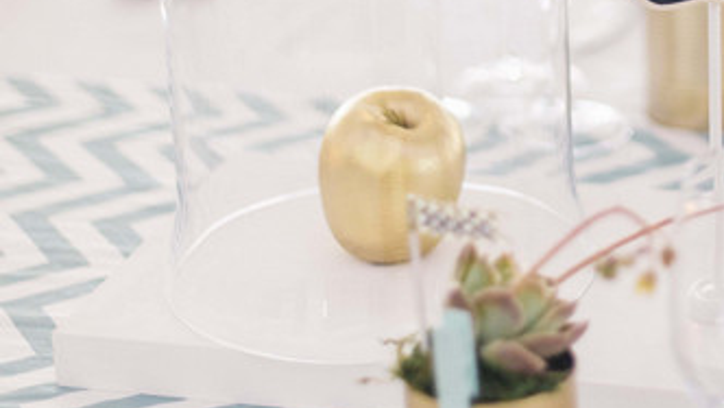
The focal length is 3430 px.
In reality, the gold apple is 0.07 m wide.
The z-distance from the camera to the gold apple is 1.42 m.
